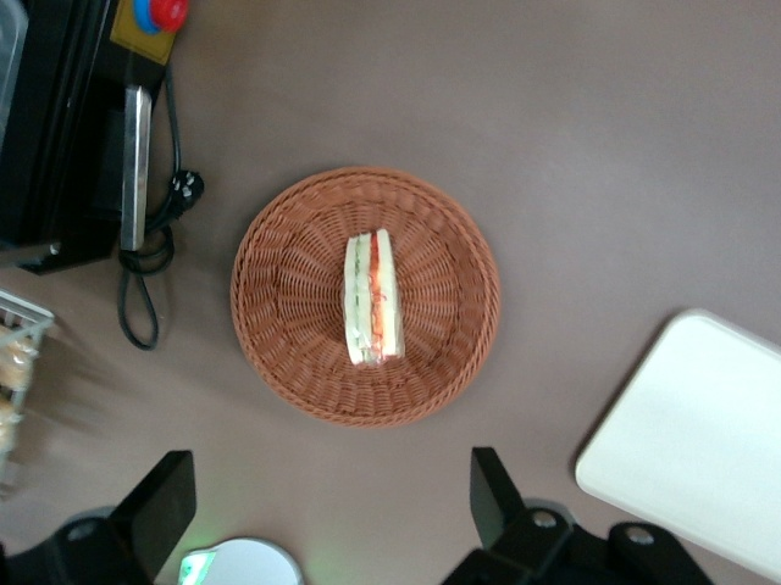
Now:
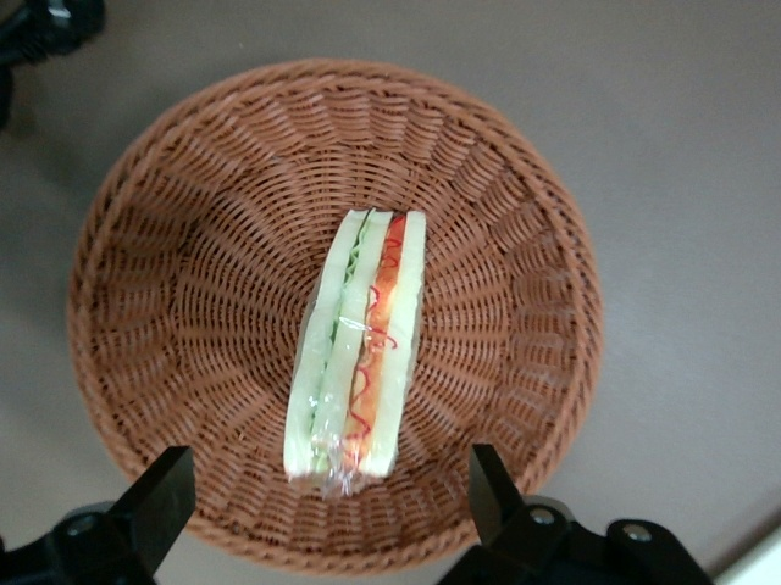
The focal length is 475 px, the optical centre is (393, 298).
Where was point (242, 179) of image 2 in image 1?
[292, 240]
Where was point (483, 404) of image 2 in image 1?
[455, 316]
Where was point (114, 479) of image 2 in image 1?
[277, 413]
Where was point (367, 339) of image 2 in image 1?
[372, 299]
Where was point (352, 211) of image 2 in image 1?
[350, 239]
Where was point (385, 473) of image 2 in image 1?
[394, 353]
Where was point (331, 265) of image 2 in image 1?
[347, 269]
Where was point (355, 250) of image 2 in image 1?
[357, 259]
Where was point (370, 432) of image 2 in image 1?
[382, 337]
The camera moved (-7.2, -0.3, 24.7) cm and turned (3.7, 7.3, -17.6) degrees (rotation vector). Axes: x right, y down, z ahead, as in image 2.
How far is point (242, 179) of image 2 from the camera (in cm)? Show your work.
In image 1: (292, 240)
Lens distortion: small
Corrected for the turn = (292, 240) rotated by (-3.7, -7.3, 17.6) degrees = (247, 231)
Shift in y = 231 - 179 = 52 px
Pixels from centre = 231 - 298 = -67 px
Depth = (focal length · move down - pixels from centre · move ahead) / shift = (475 · (-0.3) - (-67) · 24.7) / 52 = (-142.5 - (-1654.9)) / 52 = 1512.4 / 52 = 29.1 cm
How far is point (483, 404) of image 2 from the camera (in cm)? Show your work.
In image 1: (455, 316)
Lens distortion: small
Corrected for the turn = (455, 316) rotated by (-3.7, -7.3, 17.6) degrees = (382, 355)
Shift in x = 382 - 483 = -101 px
Pixels from centre = 382 - 393 = -11 px
Depth = (focal length · move right - pixels from centre · move ahead) / shift = (475 · (-7.2) - (-11) · 24.7) / (-101) = (-3420 - (-271.7)) / (-101) = -3148.3 / (-101) = 31.2 cm
